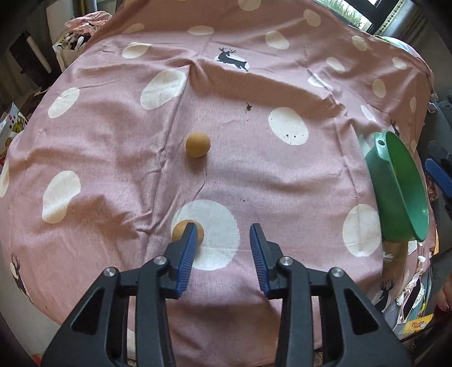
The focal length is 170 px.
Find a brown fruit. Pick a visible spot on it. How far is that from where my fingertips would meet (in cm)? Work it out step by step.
Where the fingertips would meet: at (226, 229), depth ≈ 13.1 cm
Brown fruit: at (197, 144), depth ≈ 16.8 cm
Ahead = object depth - fingertip depth = 16.8 - 13.1 = 3.7 cm
Right of the fingertips ≈ -2.9 cm
Down from the fingertips ≈ -7.5 cm
Straight-line distance = sqrt(ahead^2 + right^2 + down^2) = sqrt(3.7^2 + (-2.9)^2 + (-7.5)^2) = 8.9 cm
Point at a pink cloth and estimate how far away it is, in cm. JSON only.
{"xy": [99, 179], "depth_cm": 15.0}
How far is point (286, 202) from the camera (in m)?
0.184
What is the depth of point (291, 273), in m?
0.068
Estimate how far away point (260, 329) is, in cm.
9.9
